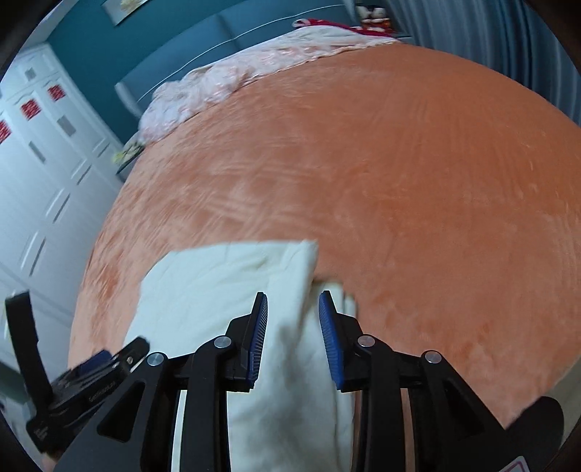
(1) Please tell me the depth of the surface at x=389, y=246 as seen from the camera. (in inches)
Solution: 8.3 in
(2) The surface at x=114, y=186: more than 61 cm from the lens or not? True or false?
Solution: true
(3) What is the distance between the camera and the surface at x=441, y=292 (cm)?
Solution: 16.1 cm
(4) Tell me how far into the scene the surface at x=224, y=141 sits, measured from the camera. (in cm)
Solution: 54.6 cm
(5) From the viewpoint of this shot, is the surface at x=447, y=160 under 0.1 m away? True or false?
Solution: false
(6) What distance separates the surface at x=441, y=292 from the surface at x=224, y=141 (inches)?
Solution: 23.1 in
